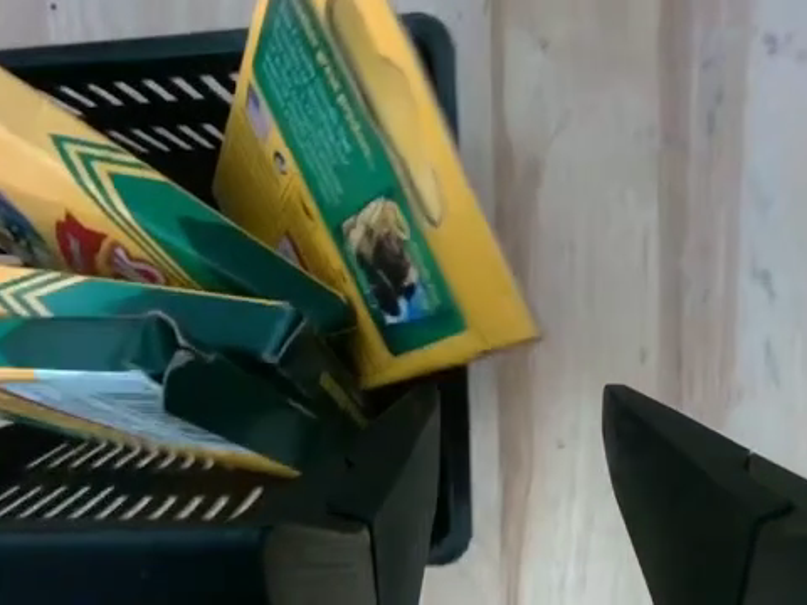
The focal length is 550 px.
Q: sideways + vertical offset from gripper axis to the box at (32, 178)
(Unit: cm) Return JSON. Use signs: + is right and down.
A: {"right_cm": -8.6, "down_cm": -4.4}
